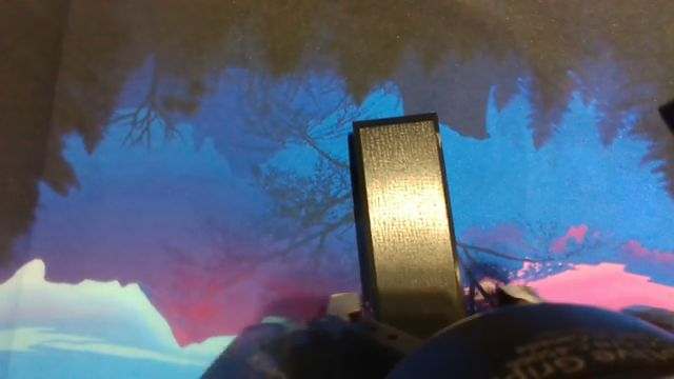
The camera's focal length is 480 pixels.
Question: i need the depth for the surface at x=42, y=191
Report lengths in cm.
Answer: The depth is 27cm.

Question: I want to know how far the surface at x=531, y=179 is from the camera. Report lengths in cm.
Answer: I'd say 27cm.

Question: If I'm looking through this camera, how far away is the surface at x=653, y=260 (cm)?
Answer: About 27cm from the camera.

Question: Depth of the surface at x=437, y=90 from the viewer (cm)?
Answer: Depth: 28cm.

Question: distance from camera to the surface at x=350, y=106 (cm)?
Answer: Somewhere near 28cm.

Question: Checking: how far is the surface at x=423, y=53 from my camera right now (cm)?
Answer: Depth: 28cm.

